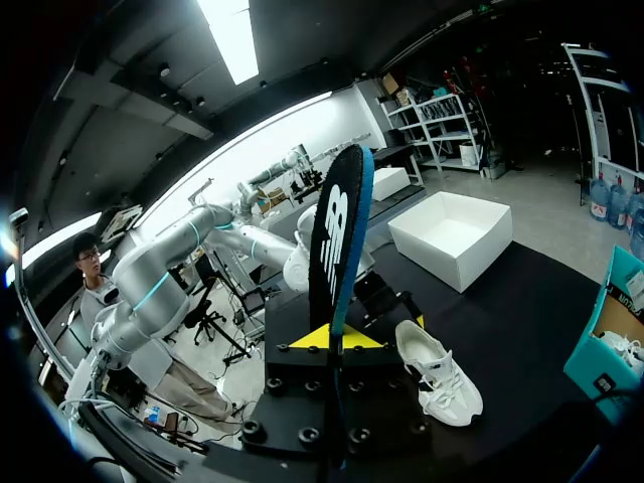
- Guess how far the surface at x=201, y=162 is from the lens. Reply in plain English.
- The estimated depth of the surface at x=201, y=162 from the camera is 142.1 inches.
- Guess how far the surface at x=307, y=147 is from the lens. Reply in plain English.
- The estimated depth of the surface at x=307, y=147 from the camera is 168.8 inches.
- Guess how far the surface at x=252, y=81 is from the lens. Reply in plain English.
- The estimated depth of the surface at x=252, y=81 from the camera is 116.7 inches.
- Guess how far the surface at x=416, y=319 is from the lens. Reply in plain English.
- The estimated depth of the surface at x=416, y=319 from the camera is 18.0 inches.
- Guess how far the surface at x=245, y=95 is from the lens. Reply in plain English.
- The estimated depth of the surface at x=245, y=95 from the camera is 133.2 inches.
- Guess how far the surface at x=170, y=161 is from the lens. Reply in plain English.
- The estimated depth of the surface at x=170, y=161 from the camera is 137.2 inches.
